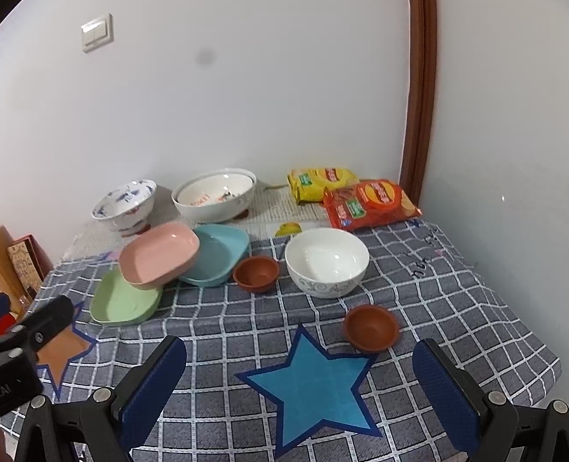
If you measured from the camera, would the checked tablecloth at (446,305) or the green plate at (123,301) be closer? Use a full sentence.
Between the checked tablecloth at (446,305) and the green plate at (123,301), the one closer to the camera is the checked tablecloth.

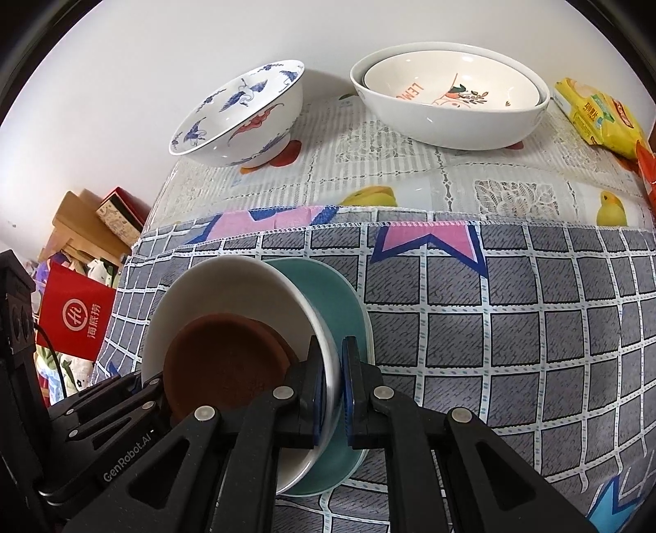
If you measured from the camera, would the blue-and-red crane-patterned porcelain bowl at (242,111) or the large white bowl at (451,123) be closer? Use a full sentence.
Between the blue-and-red crane-patterned porcelain bowl at (242,111) and the large white bowl at (451,123), the one closer to the camera is the large white bowl.

